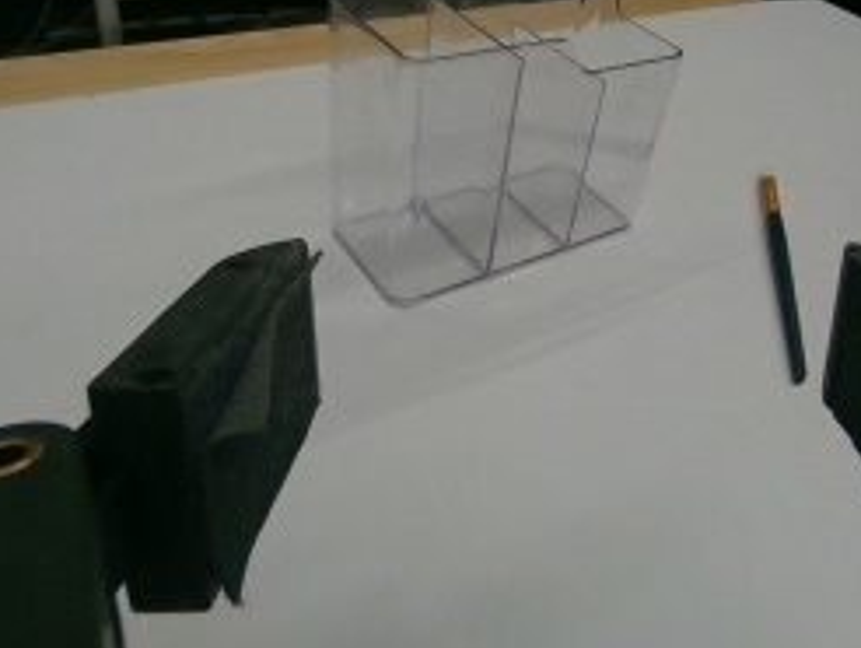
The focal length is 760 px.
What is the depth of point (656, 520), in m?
0.230
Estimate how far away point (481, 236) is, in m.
0.294
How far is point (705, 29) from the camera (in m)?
0.590
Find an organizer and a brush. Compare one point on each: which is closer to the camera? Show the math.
Organizer: at (502, 127), depth ~ 26.5 cm
Brush: at (778, 271), depth ~ 33.9 cm
Depths: 26.5 < 33.9
Answer: organizer
